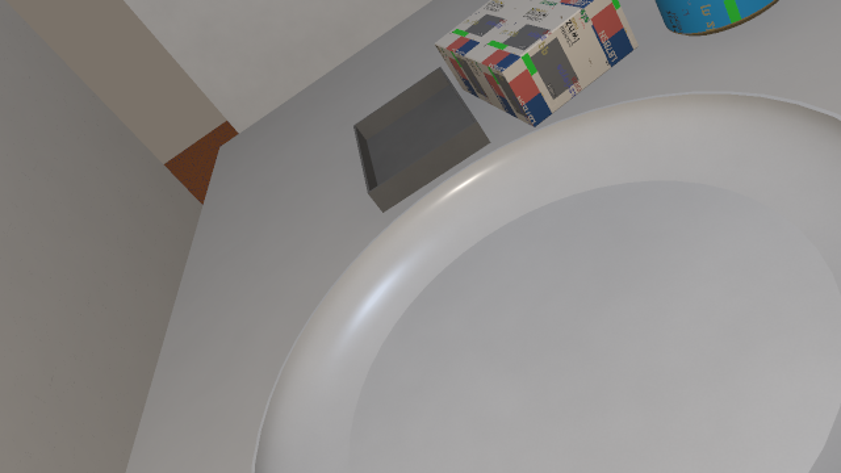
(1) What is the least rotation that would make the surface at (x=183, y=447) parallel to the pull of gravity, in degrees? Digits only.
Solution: 90
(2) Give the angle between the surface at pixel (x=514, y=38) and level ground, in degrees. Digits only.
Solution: 0
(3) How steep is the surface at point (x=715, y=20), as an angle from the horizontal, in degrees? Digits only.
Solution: 90
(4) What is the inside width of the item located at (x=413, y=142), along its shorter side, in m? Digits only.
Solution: 0.08
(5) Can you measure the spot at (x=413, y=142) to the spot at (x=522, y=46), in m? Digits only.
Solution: 0.12
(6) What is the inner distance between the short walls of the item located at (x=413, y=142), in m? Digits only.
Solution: 0.12
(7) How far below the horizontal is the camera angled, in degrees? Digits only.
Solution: 29
